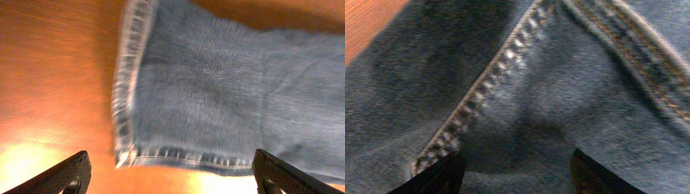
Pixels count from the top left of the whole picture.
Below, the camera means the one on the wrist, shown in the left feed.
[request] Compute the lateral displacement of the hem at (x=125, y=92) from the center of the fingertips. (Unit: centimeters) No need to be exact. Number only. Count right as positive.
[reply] -4
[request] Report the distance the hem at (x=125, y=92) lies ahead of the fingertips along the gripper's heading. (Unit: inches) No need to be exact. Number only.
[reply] 3
